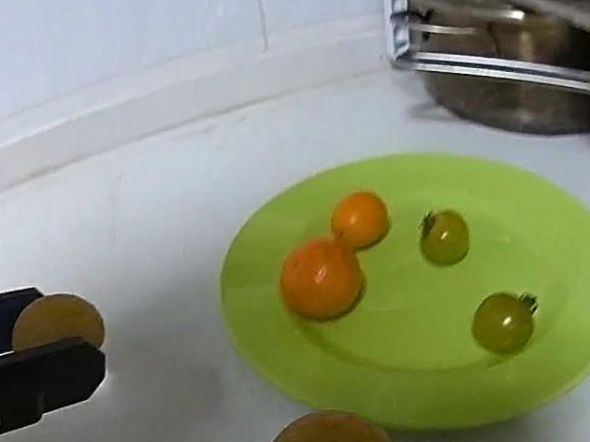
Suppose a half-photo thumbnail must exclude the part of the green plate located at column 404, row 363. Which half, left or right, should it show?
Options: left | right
left
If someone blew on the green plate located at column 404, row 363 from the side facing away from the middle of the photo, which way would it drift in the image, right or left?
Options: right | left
left
